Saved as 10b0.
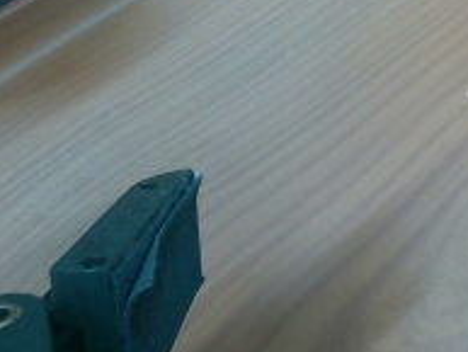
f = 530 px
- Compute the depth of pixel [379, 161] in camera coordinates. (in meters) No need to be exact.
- I'd say 0.14 meters.
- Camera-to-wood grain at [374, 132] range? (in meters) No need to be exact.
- Its depth is about 0.14 meters.
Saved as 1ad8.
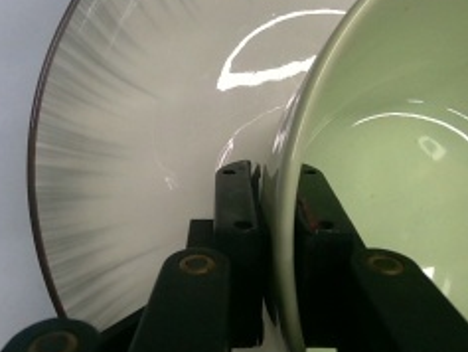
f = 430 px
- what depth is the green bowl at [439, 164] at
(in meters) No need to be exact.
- The green bowl at [439, 164] sits about 0.13 meters away.
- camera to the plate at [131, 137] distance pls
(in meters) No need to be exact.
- Somewhere near 0.12 meters.
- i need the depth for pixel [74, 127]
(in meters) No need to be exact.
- Looks like 0.11 meters.
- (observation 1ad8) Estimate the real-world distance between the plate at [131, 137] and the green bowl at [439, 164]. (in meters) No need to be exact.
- roughly 0.09 meters
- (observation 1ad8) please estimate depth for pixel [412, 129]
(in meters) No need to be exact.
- Depth: 0.13 meters.
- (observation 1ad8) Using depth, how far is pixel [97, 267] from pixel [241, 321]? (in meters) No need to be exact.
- I'd say 0.05 meters.
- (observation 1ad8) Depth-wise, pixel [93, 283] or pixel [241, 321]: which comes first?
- Pixel [241, 321].
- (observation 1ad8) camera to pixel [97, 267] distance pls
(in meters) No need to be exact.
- That's 0.11 meters.
